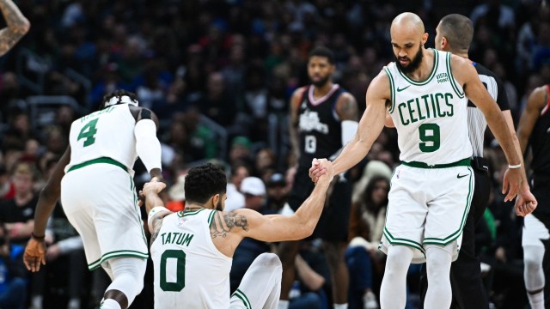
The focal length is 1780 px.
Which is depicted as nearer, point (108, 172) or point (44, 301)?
point (108, 172)

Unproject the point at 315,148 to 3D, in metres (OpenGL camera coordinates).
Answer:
(0.45, 0.06, -19.49)

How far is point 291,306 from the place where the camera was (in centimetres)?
2022

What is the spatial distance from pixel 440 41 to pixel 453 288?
219cm

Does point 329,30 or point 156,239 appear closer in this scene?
point 156,239

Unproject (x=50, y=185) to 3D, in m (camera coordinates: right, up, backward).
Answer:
(-1.99, -0.28, -15.82)

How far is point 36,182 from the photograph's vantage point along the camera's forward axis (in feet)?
82.6

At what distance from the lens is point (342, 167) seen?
13.8 m

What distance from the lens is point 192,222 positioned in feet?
41.4

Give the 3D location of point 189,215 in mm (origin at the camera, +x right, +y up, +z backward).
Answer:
(-610, -438, -12715)

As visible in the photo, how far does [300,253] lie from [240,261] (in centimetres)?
124

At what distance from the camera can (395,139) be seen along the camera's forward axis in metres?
28.9

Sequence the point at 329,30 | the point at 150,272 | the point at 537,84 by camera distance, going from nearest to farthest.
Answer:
the point at 150,272 < the point at 537,84 < the point at 329,30

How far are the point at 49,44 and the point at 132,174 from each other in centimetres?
2130

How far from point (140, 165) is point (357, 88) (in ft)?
22.1

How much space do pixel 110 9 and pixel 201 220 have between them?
1090 inches

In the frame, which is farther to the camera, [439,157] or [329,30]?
[329,30]

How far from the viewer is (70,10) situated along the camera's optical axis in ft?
128

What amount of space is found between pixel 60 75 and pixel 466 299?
69.9 feet

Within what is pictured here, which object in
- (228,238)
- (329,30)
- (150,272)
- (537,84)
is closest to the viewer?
(228,238)

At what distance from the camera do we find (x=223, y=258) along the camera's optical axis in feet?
41.6

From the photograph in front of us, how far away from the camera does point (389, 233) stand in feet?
44.6

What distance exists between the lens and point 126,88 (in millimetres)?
33690
